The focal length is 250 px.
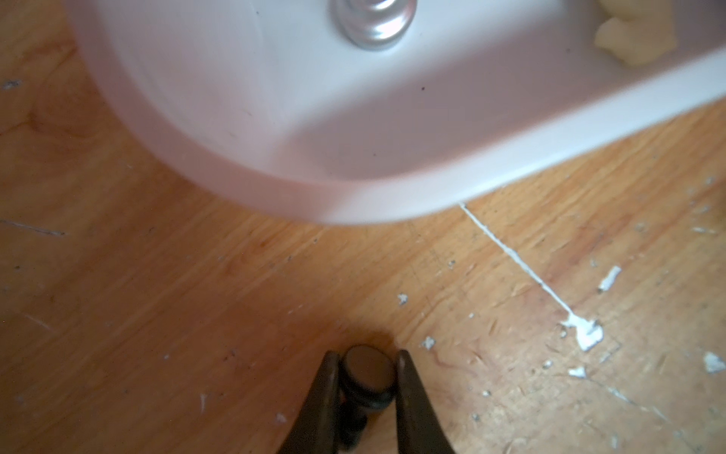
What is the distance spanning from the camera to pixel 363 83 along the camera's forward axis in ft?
0.335

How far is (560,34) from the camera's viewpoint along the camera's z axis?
9.7 centimetres

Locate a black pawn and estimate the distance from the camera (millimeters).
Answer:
[367, 375], 87 millimeters

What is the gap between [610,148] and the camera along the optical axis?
0.319 ft

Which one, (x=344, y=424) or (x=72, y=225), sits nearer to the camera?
(x=344, y=424)

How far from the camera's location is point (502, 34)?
0.324 ft

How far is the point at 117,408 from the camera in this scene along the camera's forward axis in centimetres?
10.4

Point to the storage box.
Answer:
(353, 196)

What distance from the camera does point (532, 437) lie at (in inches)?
3.63

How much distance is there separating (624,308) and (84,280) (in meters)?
0.216

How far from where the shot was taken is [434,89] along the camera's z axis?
100 millimetres

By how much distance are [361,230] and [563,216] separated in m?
0.077

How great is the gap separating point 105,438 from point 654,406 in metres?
0.210

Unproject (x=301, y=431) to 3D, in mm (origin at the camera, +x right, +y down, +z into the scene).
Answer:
(-16, 48, 61)

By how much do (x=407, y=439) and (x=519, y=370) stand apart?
2.20 inches

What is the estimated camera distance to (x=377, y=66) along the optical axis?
0.102 metres

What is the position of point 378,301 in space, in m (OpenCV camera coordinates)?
(0.005, 0.030, 0.099)
